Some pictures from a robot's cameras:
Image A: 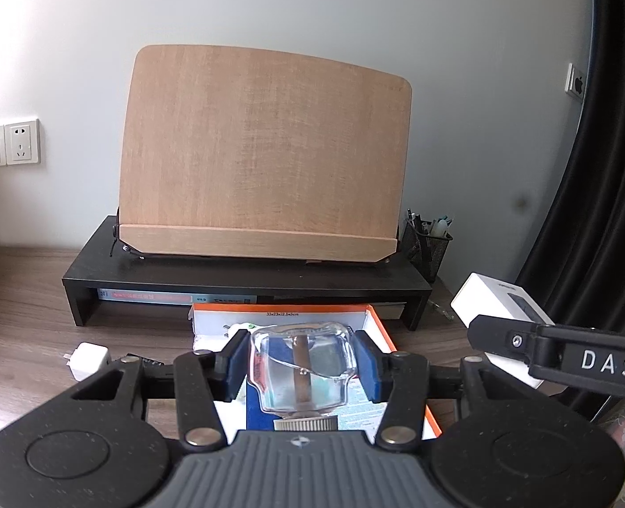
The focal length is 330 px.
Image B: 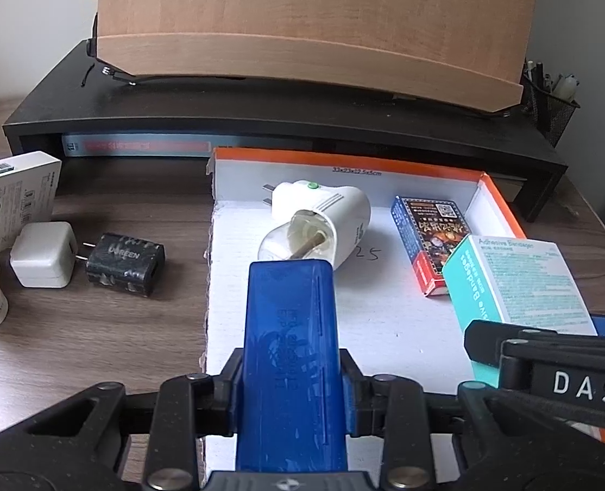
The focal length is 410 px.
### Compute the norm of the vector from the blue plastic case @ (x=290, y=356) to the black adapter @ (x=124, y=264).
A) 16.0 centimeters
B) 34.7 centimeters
A

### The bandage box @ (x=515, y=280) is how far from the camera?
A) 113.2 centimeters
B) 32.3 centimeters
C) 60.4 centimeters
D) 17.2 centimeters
D

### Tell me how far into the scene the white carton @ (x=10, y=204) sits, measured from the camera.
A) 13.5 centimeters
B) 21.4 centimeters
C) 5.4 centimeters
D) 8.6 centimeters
B

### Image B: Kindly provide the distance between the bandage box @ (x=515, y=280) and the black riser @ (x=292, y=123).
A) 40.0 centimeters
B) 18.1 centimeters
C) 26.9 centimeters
B

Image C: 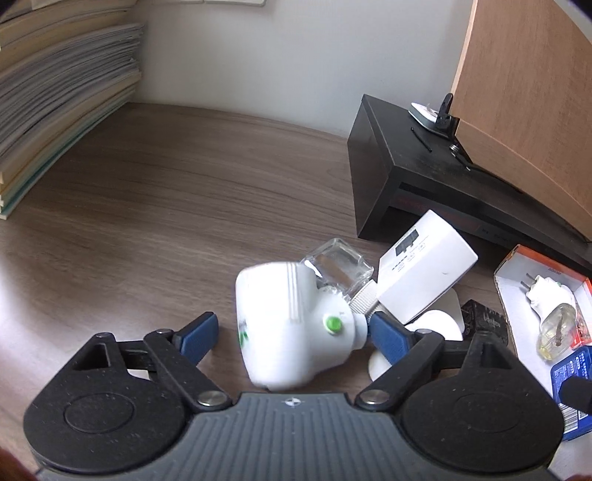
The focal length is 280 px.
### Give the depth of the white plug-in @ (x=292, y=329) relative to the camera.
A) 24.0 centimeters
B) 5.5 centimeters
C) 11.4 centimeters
C

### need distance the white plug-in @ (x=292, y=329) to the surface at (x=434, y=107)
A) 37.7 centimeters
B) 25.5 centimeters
A

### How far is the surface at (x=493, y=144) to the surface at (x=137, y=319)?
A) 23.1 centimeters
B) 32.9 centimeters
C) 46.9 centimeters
B

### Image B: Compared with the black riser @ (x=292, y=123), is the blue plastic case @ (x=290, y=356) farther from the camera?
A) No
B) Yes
A

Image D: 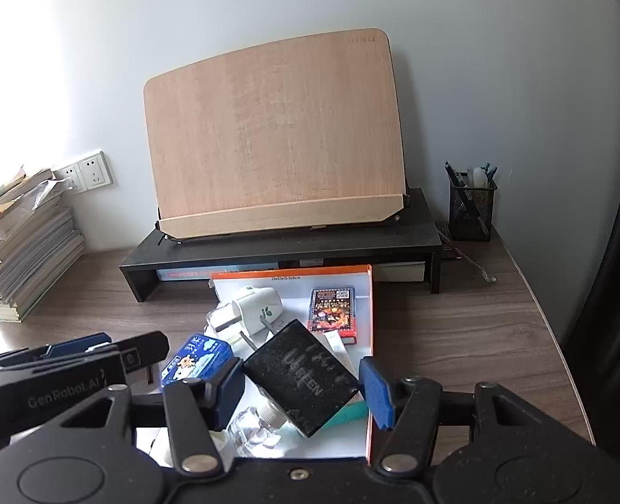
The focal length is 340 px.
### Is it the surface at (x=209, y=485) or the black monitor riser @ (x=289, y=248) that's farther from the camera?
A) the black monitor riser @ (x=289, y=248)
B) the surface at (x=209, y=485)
A

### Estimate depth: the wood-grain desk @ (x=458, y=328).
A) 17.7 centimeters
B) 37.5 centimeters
B

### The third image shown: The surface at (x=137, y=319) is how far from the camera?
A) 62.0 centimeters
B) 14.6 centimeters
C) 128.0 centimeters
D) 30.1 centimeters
B

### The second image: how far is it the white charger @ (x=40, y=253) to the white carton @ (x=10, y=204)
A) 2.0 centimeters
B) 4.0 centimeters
B

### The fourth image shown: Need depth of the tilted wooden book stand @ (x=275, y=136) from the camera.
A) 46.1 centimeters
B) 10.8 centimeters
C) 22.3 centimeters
A

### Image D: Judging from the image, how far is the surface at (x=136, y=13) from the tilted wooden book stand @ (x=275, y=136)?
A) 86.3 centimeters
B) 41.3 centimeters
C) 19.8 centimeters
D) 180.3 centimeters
B

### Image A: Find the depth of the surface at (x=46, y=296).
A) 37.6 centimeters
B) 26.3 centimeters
A

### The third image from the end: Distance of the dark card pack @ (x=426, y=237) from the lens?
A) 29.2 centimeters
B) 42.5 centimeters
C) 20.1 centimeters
A

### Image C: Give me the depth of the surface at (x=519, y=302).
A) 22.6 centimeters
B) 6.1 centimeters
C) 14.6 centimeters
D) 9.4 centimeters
A

